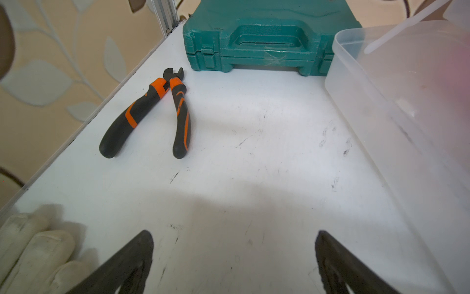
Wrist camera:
> In 3D, how far are the fingertips from the dark green case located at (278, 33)?
About 25.6 centimetres from the dark green case.
